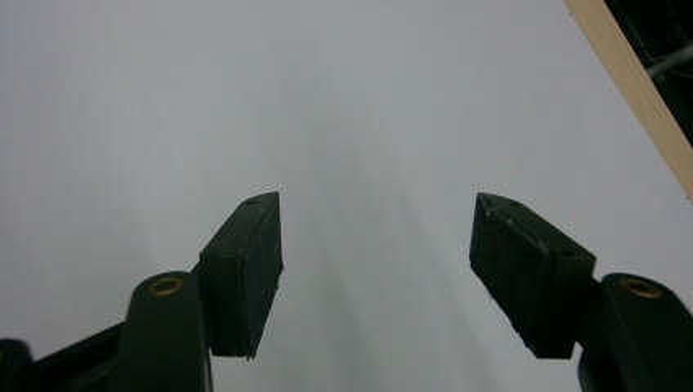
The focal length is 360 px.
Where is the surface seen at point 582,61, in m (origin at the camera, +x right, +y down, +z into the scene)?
(0.220, -0.125, 0.327)

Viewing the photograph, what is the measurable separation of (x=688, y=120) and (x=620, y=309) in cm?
189.1

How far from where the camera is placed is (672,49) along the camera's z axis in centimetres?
146.4

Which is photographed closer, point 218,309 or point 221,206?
point 218,309

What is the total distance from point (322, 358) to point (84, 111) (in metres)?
0.187

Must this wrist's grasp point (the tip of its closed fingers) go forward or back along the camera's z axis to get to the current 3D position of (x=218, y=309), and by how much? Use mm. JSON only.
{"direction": "back", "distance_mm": 40}

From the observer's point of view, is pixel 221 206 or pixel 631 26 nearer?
pixel 221 206

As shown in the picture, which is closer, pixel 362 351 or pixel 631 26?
pixel 362 351

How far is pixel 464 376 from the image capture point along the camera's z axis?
21.2cm

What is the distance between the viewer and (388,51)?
0.266 metres

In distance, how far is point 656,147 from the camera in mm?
321

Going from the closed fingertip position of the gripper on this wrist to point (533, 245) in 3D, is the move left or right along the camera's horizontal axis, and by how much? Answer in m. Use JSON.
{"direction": "right", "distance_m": 0.031}

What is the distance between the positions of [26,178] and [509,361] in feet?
0.951

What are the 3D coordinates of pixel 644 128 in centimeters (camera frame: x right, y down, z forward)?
(29.0, -6.5, 34.3)

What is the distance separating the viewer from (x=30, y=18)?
198 mm

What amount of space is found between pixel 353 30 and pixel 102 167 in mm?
188

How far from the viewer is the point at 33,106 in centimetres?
18.6

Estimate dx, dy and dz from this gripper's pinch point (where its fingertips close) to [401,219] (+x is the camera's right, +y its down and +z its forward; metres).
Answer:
(0.027, 0.009, 0.117)

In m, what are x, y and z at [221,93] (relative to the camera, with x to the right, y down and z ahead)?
(-0.077, -0.063, 0.218)

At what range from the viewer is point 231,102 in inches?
8.60

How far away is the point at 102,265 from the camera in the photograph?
17.5 centimetres

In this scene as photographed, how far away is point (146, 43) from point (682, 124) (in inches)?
72.83

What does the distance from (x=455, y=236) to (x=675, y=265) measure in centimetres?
20.5

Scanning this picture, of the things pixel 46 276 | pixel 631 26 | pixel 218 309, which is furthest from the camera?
pixel 631 26

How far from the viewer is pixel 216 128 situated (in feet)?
0.693

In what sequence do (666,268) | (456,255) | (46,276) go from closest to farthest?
(46,276) < (456,255) < (666,268)

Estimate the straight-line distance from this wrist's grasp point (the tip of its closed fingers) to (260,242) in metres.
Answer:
0.042
